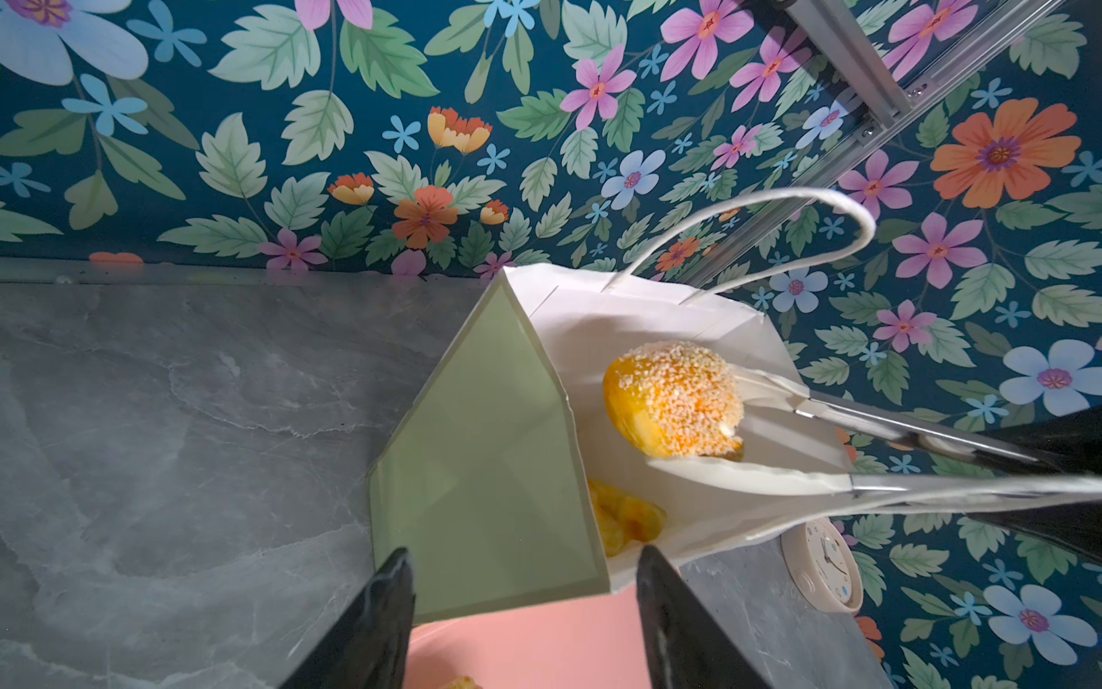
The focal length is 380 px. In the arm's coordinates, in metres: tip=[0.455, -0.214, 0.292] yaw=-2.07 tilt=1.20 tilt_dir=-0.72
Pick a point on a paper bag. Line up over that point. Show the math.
Paper bag: at (626, 322)
Spot straight below the gripper: (338, 644)
Offset right in the image: about 0.085 m
Offset up in the image: about 0.135 m
Image right, in the arm's axes = (cos(yaw), sin(yaw)) = (cos(-2.07), sin(-2.07)) = (-0.479, -0.878)
Image up, in the arm's axes = (-sin(yaw), cos(yaw)) = (0.878, -0.479)
Move = offset right * image right + offset up * image up = 0.085 * (-0.479, -0.878) + 0.135 * (0.878, -0.479) = (0.078, -0.139) m
Target = tip + move = (0.455, -0.214) + (0.078, -0.139) = (0.533, -0.353) m
Length of the move = sqrt(0.078^2 + (-0.139)^2) = 0.159 m
Lined up before moving (within 0.02 m)? 0.159 >= 0.02, so no
